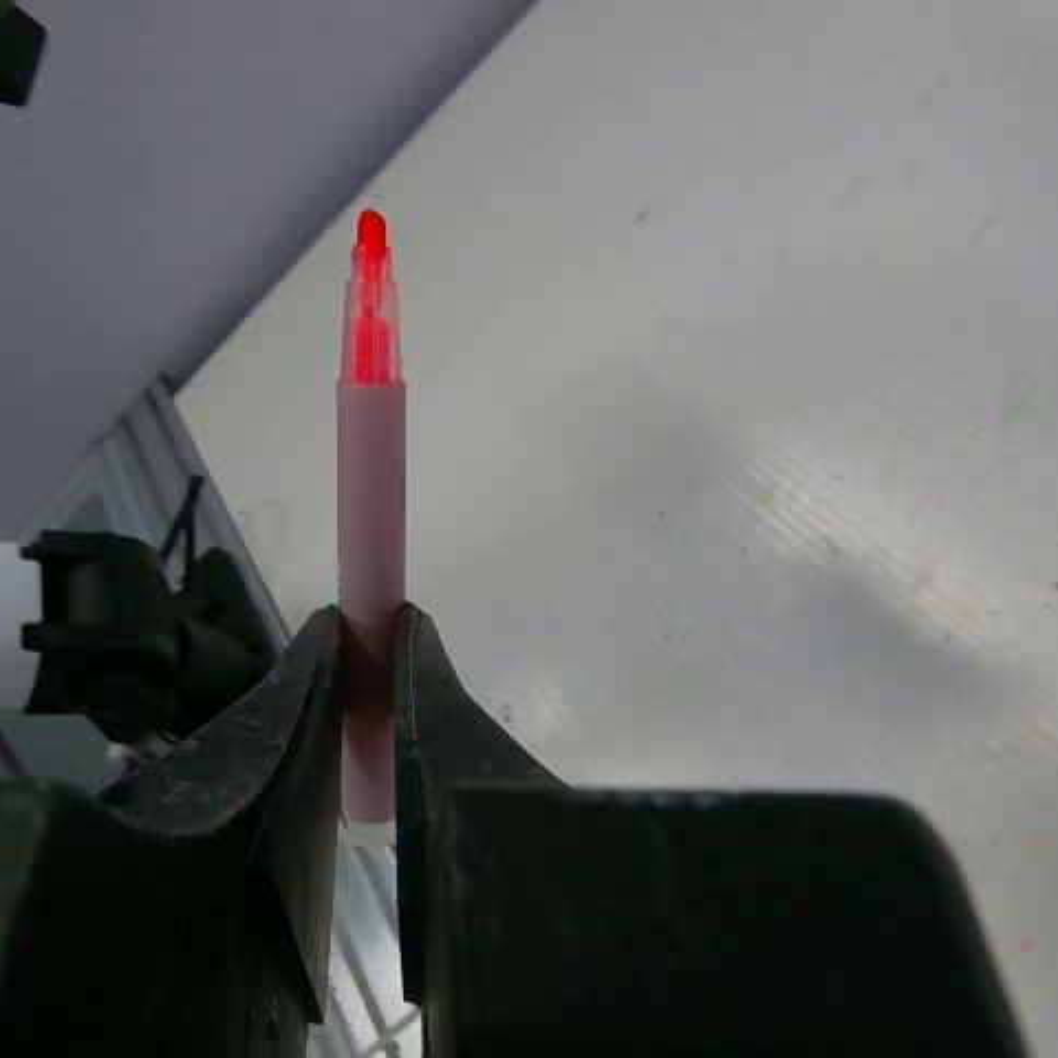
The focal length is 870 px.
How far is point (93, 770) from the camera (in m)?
0.58
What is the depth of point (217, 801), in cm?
7.3
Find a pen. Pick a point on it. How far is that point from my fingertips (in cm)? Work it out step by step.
Where the fingertips would meet: pixel (371, 632), depth ≈ 14.9 cm
Pen: pixel (373, 386), depth ≈ 13.2 cm
Forward = object depth − fingertip depth = 13.2 − 14.9 = -1.7 cm
Right of the fingertips ≈ 0.1 cm
Down from the fingertips ≈ -3.9 cm
Total distance = √(forward² + right² + down²) = √((-1.7)² + 0.1² + (-3.9)²) = 4.3 cm
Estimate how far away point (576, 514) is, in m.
0.43
